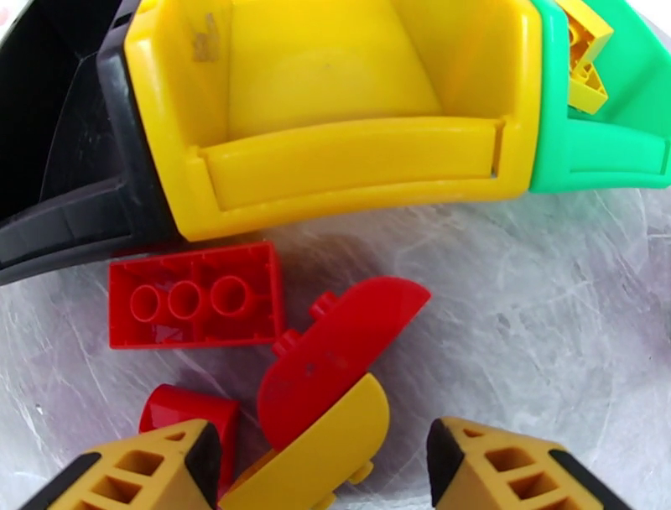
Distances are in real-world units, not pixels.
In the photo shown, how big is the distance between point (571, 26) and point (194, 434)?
0.749ft

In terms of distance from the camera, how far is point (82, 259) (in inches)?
4.24

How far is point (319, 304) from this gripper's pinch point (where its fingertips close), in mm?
39

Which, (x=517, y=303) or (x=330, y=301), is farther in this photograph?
(x=517, y=303)

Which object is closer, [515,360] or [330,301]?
[330,301]

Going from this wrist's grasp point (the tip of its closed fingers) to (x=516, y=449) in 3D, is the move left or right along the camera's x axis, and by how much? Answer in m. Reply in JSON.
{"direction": "right", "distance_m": 0.043}

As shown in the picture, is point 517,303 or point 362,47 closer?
point 517,303

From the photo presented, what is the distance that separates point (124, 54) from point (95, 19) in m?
0.161

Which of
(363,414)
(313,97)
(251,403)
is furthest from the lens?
(313,97)

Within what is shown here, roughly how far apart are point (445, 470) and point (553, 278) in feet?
0.329

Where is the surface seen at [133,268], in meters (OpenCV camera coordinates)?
(-0.068, 0.002, 0.112)

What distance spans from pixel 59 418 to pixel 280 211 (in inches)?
5.87

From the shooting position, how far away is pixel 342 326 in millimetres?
97

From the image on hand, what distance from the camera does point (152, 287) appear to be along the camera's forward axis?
11.0 cm

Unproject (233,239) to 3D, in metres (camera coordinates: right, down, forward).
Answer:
(-0.037, -0.010, 0.136)

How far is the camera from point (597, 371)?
11.8 centimetres

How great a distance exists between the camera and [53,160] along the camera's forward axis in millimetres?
149

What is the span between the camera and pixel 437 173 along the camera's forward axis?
0.103 m

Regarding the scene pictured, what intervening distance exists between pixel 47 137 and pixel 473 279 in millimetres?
243

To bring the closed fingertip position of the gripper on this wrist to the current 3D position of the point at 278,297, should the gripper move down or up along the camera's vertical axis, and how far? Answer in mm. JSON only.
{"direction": "up", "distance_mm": 38}

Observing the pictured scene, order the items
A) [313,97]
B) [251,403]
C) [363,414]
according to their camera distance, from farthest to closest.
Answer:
[313,97] > [251,403] > [363,414]

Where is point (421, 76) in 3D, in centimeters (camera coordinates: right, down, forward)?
(4.7, -9.2, 15.1)

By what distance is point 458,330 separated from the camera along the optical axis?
0.126 meters

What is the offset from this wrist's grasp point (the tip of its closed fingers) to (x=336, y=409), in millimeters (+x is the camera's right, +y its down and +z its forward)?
(1, -8, 1)

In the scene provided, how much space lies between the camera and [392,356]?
12.5cm

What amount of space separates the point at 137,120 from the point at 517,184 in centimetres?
12.2

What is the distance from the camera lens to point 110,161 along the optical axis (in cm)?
14.6
